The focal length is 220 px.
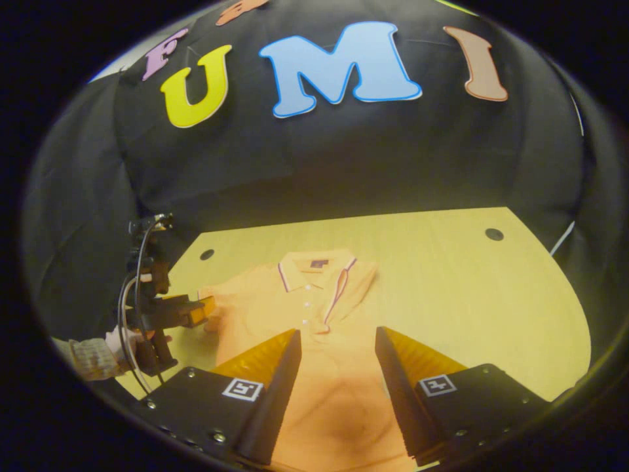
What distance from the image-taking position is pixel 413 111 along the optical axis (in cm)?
38.7

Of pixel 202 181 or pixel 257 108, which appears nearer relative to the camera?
pixel 257 108

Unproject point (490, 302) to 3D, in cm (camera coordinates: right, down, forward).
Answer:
(30.9, 13.4, 25.8)

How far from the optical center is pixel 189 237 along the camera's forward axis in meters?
0.74

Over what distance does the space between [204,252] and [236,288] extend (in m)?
0.29

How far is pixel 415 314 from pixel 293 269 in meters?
0.28

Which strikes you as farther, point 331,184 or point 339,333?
point 331,184

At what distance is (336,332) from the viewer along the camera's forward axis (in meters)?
0.31

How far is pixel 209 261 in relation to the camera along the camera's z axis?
592 millimetres

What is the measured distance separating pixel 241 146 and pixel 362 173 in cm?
35.7

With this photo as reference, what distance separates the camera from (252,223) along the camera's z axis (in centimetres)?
72.9

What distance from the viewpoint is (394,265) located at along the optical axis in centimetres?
42.4

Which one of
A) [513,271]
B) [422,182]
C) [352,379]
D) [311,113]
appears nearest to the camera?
[352,379]

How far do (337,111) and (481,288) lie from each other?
547mm

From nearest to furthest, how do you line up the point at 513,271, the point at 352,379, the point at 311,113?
the point at 352,379 → the point at 513,271 → the point at 311,113

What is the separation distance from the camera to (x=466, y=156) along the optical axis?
16.89 inches

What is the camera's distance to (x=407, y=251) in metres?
0.46

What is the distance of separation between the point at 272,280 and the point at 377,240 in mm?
280

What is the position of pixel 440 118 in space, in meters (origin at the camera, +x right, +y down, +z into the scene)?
(0.307, -0.344, 0.381)

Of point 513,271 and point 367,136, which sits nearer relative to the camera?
point 513,271

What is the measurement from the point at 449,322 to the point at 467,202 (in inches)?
18.32

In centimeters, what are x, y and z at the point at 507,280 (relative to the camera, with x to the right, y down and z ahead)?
(38.4, 9.9, 28.0)

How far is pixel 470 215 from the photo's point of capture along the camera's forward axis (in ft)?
1.66
